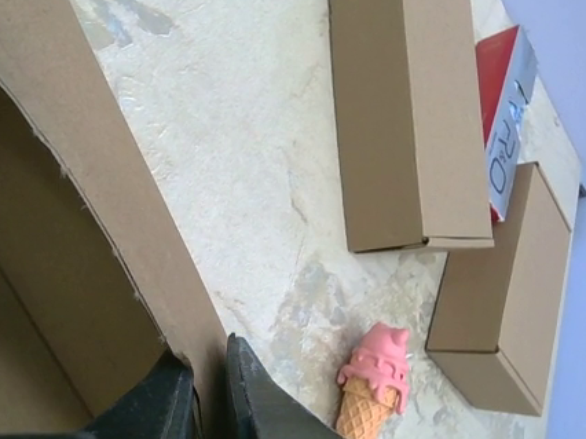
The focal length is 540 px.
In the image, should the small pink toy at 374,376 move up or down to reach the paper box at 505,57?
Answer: up
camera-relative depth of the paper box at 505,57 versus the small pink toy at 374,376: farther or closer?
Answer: farther
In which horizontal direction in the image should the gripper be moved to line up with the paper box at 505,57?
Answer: right
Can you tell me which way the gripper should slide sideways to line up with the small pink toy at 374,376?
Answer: right
